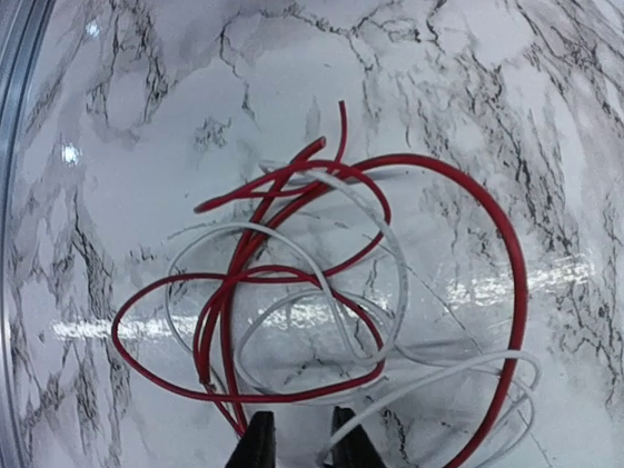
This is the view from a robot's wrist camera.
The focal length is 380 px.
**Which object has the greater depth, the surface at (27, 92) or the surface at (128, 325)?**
the surface at (27, 92)

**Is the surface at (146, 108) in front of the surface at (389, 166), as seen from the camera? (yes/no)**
no

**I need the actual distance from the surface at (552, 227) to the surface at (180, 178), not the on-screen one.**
approx. 13.7 centimeters

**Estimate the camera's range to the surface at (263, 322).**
approx. 12.8 centimeters

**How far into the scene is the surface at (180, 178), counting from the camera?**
approx. 14.7 centimeters

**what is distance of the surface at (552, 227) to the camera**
approx. 10.7 centimeters

